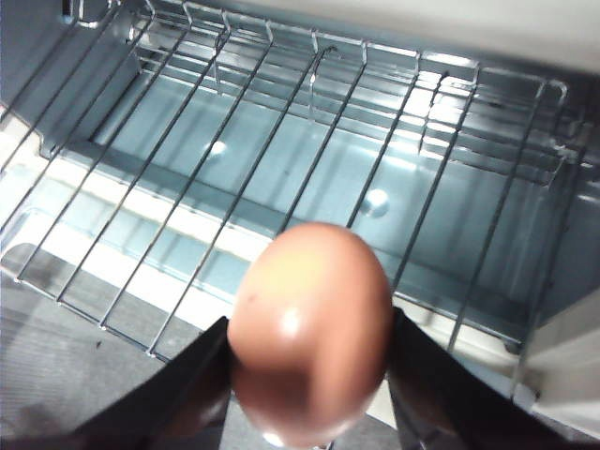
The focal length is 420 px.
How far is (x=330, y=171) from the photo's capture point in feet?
0.793

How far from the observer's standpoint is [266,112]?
26.6cm

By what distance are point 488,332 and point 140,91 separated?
0.251 m

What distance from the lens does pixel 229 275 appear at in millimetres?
208

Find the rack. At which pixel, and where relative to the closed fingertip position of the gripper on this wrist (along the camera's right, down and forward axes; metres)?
(233, 168), offset (-0.045, -0.063, 0.129)

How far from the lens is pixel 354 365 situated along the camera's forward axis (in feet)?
0.316

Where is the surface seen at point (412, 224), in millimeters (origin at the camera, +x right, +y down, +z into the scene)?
(55, 0, 222)

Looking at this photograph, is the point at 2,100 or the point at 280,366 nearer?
the point at 280,366

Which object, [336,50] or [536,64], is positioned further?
[336,50]

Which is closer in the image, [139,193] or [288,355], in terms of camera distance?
[288,355]

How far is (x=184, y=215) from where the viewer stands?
0.224 m

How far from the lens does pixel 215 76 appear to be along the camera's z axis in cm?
27.8

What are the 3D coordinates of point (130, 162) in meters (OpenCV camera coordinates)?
(-0.107, -0.037, 0.258)

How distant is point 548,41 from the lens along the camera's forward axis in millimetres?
193

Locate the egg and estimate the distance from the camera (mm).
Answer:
(313, 328), 95 mm

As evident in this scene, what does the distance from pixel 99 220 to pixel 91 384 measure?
0.088 meters

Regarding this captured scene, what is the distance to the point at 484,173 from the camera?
22.9 centimetres
